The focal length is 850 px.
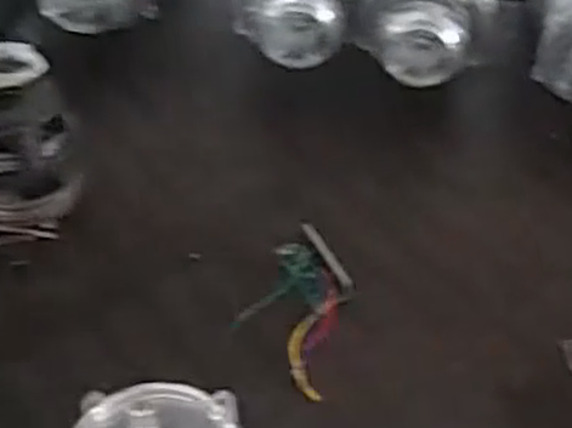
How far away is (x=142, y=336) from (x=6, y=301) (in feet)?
0.379

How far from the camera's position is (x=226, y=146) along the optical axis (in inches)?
37.89

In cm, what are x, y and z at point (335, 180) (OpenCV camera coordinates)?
(5.5, -3.7, 91.4)

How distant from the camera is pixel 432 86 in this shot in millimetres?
929

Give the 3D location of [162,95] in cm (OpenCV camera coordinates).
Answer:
(-14.6, -14.2, 101.3)

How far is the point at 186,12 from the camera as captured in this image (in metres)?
1.095

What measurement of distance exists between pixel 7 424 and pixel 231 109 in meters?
0.443

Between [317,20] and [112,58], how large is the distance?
0.912ft

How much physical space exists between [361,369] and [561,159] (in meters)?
0.400

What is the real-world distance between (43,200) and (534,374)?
0.481 meters

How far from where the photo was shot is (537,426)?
712 millimetres

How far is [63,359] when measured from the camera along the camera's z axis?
0.733 metres

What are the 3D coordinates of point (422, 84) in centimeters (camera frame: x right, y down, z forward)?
(15.2, -14.5, 93.1)

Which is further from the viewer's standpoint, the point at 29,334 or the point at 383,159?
the point at 383,159

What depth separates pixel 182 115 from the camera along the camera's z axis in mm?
993

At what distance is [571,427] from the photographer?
71.8cm

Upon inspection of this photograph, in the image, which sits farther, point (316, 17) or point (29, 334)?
point (316, 17)

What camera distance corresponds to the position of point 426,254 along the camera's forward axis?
2.749 feet

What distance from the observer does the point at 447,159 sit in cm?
90.6

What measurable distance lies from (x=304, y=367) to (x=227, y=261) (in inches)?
6.37
